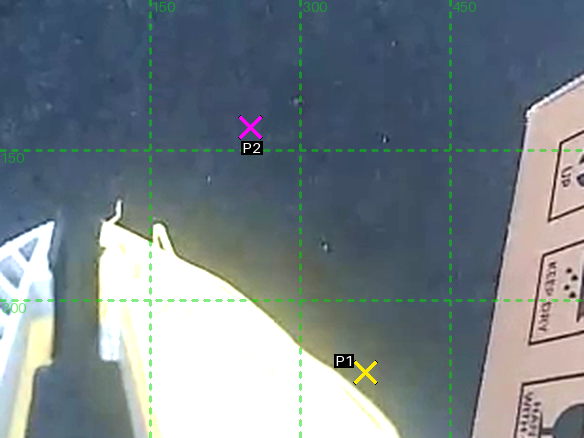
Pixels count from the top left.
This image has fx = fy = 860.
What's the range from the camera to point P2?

Depth: 0.213 m.

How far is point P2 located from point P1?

It's about 0.064 m.

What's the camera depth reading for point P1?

The camera is 0.207 m from point P1.

